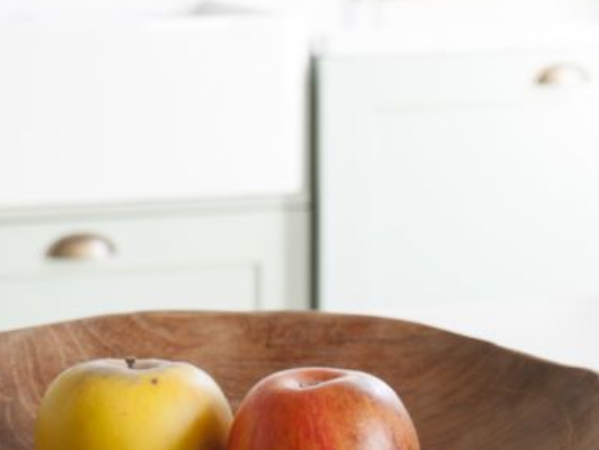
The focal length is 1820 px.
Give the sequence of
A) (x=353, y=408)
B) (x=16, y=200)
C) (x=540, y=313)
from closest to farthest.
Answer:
1. (x=353, y=408)
2. (x=540, y=313)
3. (x=16, y=200)

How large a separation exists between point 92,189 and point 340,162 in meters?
0.37

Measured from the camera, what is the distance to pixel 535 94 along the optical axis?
110 inches

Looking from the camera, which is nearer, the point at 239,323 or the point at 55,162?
the point at 239,323

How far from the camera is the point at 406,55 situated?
2727 millimetres

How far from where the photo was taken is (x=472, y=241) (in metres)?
2.81

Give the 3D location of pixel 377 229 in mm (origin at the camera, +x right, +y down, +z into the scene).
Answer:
(118, 7, 2756)

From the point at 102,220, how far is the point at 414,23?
578 mm

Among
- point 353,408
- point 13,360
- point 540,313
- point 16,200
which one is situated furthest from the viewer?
point 16,200

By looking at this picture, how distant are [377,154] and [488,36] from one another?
0.81 feet

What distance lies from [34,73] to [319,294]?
0.54 metres

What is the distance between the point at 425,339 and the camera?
100 centimetres

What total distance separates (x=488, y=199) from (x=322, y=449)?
2.05 metres

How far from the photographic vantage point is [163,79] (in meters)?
2.62

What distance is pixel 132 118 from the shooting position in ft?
8.57

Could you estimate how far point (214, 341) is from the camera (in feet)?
3.40

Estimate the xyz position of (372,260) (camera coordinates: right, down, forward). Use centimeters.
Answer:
(11, 5, 276)

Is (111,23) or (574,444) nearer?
(574,444)

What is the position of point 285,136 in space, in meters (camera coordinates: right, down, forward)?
(-0.02, -0.13, 2.67)

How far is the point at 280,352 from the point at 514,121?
5.95 ft

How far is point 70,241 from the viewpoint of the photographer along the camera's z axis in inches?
104

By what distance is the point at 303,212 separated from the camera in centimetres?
274

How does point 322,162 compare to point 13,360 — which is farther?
point 322,162
